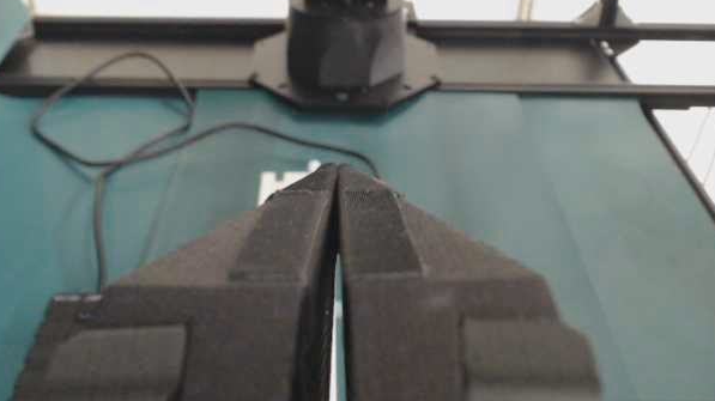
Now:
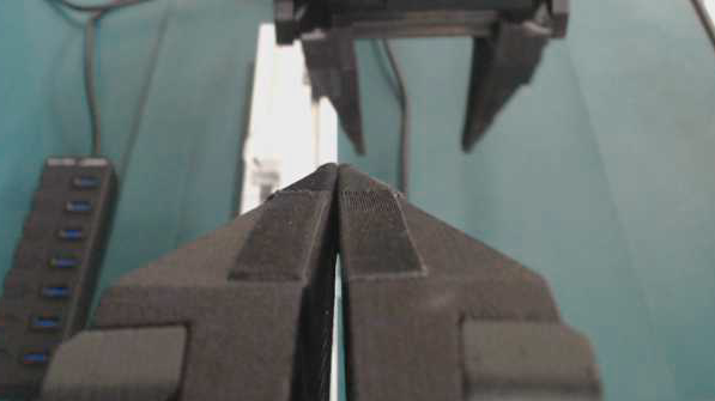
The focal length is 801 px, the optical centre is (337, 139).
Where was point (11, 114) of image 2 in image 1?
[20, 258]
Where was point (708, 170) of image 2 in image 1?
[699, 298]
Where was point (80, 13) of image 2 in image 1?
[92, 169]
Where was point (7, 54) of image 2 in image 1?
[21, 205]
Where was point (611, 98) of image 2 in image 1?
[599, 235]
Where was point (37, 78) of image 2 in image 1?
[48, 226]
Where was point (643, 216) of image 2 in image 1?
[640, 341]
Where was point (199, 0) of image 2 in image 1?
[205, 156]
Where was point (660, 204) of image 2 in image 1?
[656, 330]
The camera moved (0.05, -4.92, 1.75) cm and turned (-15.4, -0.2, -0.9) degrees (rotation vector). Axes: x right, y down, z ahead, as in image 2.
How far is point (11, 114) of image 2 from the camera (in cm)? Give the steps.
Match in image 1: (20, 258)
Lens distortion: small
With the camera's turn undone = (20, 258) rotated by (15.4, 0.2, 0.9) degrees = (24, 36)
Disparity in y = 36 − 114 = -78 px
Pixels from centre = 36 − 139 = -103 px
Depth = (focal length × move down − pixels from centre × move ahead) / disparity = (801 × (-4.92) − (-103) × 1.75) / (-78) = (-3940.92 − (-180.25)) / (-78) = -3760.67 / (-78) = 48.2 cm
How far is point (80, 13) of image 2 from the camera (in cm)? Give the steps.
Match in image 1: (92, 169)
Lens distortion: small
With the camera's turn undone = (92, 169) rotated by (15.4, 0.2, 0.9) degrees = (90, -54)
Disparity in y = -54 − 13 = -67 px
Pixels from centre = -54 − 139 = -193 px
Depth = (focal length × move down − pixels from centre × move ahead) / disparity = (801 × (-4.92) − (-193) × 1.75) / (-67) = (-3940.92 − (-337.75)) / (-67) = -3603.17 / (-67) = 53.8 cm
